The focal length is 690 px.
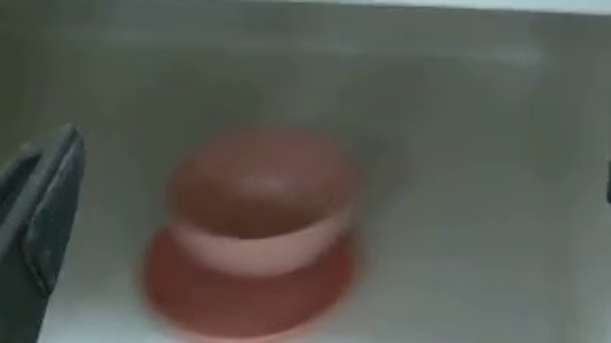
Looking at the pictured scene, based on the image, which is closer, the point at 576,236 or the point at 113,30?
the point at 576,236

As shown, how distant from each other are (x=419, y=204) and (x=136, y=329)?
0.234 meters

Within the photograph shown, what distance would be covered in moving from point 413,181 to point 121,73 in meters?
0.339

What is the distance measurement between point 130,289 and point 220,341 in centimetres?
9.6

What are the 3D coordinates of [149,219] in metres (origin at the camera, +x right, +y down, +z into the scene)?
(-0.128, 0.039, 0.569)

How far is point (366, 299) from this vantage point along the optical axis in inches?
19.22

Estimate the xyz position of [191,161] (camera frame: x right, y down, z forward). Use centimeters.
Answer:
(-8.6, -0.7, 52.7)

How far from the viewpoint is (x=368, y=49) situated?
713 millimetres

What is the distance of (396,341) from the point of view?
461 mm

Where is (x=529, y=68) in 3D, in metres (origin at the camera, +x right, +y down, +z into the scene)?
(0.213, -0.097, 0.656)

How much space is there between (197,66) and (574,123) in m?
0.375

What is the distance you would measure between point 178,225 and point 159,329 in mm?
78

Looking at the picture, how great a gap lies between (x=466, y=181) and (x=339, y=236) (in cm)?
12.8

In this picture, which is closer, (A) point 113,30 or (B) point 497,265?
(B) point 497,265

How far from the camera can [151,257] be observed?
0.524 metres

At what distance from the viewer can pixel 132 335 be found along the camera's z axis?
0.485 m

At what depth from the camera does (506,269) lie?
1.614ft

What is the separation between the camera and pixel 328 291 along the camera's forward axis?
1.567 ft

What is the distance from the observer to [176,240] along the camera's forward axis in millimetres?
530

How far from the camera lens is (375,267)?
20.02 inches
